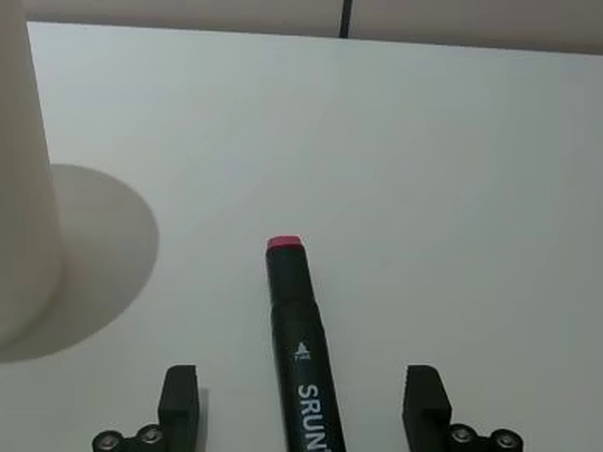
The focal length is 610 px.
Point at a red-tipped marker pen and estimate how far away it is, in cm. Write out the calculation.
Position in the image: (314, 437)
Edge pixels: (280, 381), (330, 372)
Apparent span = √((330 - 280)² + (381 - 372)²) = 51 px
True span ≈ 1.4 cm
Depth = focal length × true span / apparent span = 610 × 1.4 / 51 = 16.7 cm
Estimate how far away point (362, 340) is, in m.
0.194
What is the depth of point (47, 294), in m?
0.198
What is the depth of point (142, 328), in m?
0.194
